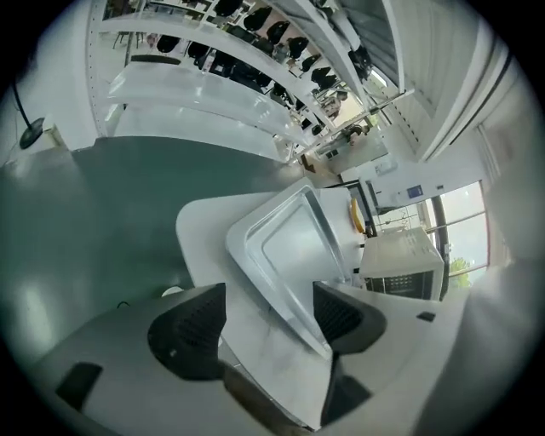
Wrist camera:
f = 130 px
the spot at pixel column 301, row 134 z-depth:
1.47 meters
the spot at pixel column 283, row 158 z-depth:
1.85 meters
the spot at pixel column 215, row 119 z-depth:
1.18 meters
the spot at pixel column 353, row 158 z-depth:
3.29 meters
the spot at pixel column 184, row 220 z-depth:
0.11 meters
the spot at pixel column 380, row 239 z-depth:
0.45 meters
